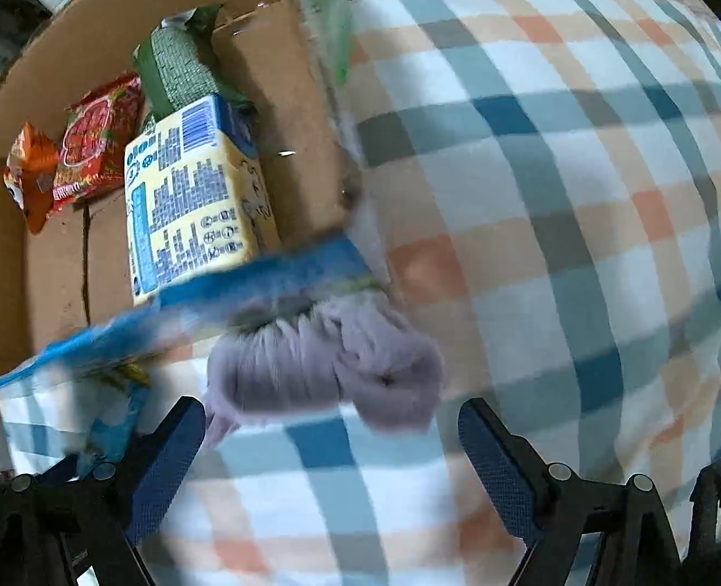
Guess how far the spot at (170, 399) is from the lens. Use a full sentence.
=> The spot at (170, 399) is at a depth of 15.5cm.
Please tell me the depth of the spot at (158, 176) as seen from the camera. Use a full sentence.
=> Measured from the camera, the spot at (158, 176) is 11.6cm away.
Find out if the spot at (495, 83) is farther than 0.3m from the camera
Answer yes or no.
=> no
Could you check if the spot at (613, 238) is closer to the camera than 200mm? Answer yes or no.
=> yes
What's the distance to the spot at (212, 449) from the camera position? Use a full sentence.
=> The spot at (212, 449) is at a depth of 14.9cm.
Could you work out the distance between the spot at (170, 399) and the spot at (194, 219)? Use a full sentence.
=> The vector from the spot at (170, 399) to the spot at (194, 219) has a length of 10.6cm.
